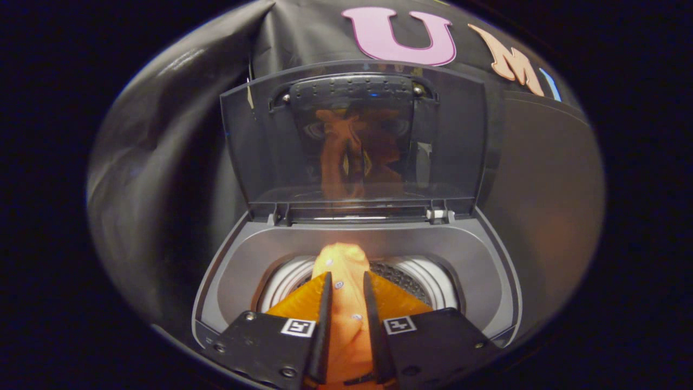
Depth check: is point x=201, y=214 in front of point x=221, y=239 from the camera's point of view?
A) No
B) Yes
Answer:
B)
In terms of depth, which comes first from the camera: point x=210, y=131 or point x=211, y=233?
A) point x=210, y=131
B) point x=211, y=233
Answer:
A)
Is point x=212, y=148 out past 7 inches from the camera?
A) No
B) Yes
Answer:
B)
